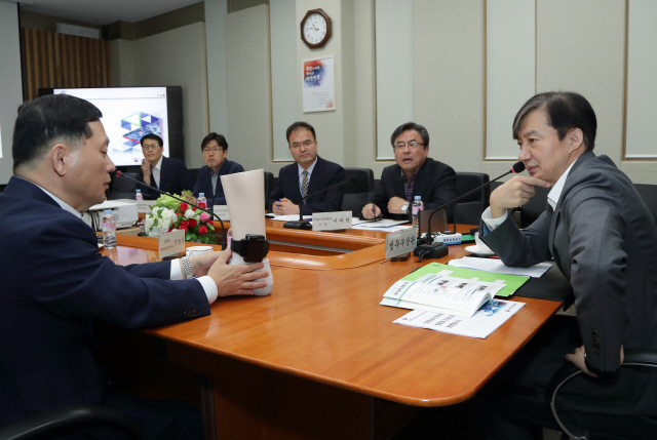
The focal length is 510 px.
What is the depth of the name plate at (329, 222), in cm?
284.4
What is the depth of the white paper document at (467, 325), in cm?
126.0
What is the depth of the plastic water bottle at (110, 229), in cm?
247.5
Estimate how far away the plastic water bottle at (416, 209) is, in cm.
291.5
